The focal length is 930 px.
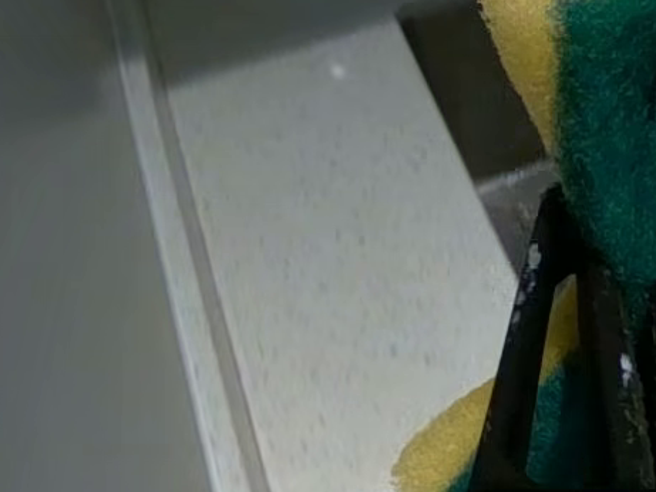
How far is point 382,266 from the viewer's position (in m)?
0.532

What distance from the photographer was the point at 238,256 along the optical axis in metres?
0.558

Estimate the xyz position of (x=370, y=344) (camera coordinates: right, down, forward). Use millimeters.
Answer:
(24, 53, 507)

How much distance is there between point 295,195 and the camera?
22.55 inches

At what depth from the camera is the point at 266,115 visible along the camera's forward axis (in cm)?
61.2

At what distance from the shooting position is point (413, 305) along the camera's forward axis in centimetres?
51.4

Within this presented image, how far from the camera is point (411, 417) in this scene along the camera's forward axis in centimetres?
47.9

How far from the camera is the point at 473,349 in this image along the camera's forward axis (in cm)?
49.1

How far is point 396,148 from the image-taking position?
57.5 cm

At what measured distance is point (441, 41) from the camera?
26.51 inches

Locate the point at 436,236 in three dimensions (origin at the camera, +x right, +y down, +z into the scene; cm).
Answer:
(6.2, -0.5, 53.5)

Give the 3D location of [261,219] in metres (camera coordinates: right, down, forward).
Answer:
(-0.037, -0.016, 0.569)
